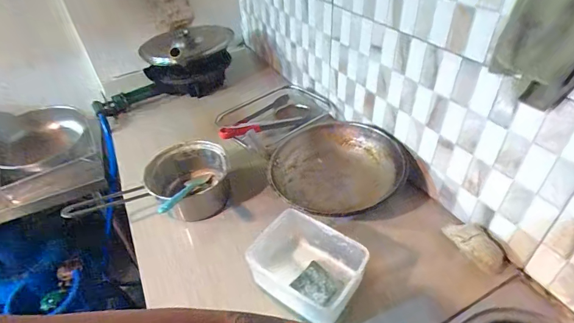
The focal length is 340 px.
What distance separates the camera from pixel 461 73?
54.4cm

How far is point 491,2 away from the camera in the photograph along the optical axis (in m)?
0.468

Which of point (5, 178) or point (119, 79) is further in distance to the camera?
point (119, 79)

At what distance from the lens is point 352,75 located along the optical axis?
80.6 centimetres

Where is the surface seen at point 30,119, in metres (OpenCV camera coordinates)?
(-0.842, -0.137, 1.123)

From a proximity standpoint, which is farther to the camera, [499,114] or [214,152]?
[214,152]

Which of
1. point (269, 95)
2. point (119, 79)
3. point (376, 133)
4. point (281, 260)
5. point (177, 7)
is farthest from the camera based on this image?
point (119, 79)

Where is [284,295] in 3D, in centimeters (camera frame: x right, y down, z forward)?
(-0.4, 19.2, 49.1)

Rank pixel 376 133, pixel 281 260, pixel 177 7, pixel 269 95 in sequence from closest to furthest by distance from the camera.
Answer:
1. pixel 281 260
2. pixel 376 133
3. pixel 269 95
4. pixel 177 7

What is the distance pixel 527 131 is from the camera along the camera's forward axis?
1.596ft

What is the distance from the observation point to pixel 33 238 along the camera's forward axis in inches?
44.49

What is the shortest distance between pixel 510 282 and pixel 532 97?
31.7 centimetres

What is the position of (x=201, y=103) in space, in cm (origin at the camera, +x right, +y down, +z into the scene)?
(-25.9, -17.6, 104.3)

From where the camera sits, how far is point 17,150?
1136mm

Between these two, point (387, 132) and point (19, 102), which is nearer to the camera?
point (387, 132)

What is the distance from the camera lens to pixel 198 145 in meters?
0.792

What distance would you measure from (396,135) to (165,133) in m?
0.721

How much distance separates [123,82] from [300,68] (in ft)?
2.406

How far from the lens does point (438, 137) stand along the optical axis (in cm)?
63.6

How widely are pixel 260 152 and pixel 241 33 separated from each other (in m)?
0.667

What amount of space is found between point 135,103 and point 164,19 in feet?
0.924

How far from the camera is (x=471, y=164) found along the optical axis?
59.7cm

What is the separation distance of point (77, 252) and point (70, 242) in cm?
4.1
